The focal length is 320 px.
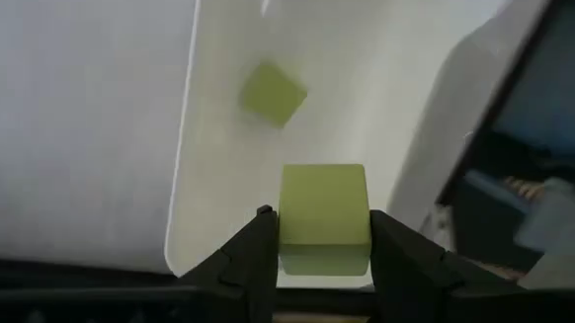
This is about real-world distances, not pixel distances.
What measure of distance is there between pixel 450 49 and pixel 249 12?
0.570 ft

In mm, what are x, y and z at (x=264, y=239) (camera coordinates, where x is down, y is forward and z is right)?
(20, 80, -6)

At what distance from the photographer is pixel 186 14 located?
20.8 centimetres

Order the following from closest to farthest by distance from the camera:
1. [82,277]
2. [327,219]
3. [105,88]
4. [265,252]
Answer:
[265,252] → [327,219] → [105,88] → [82,277]

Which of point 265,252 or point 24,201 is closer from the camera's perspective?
point 265,252

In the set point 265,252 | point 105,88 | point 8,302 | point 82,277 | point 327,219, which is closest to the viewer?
point 8,302

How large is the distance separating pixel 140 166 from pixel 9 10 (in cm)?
11.3

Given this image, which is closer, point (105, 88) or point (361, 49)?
point (105, 88)

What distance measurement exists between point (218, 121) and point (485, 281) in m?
0.20

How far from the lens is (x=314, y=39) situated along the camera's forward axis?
9.28 inches

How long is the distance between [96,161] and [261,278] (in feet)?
0.66

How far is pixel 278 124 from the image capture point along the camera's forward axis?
250 millimetres

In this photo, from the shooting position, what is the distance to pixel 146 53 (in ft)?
0.69

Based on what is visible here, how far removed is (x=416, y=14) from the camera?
0.25m

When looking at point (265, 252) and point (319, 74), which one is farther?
point (319, 74)

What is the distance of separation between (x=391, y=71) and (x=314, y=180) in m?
0.19

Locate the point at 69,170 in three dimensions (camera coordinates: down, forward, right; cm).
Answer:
(0.6, 22.1, -15.0)

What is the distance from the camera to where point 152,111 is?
0.22m

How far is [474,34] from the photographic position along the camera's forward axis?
0.27 m

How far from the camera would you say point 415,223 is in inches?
12.72

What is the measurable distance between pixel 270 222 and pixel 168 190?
0.17 m

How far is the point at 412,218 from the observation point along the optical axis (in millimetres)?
323

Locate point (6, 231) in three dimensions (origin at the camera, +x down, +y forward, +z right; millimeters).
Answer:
(49, 223, -195)
